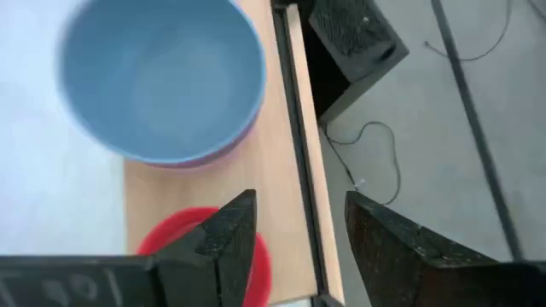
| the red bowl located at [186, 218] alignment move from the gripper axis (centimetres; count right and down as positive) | -9.4, 9.0 |
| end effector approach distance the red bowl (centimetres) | 12.4 |
